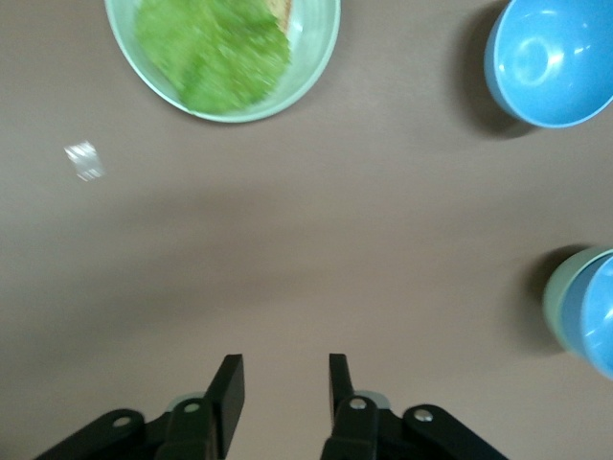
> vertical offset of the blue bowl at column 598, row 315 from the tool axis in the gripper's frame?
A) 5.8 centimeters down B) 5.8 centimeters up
A
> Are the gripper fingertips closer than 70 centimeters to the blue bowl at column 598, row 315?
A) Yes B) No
A
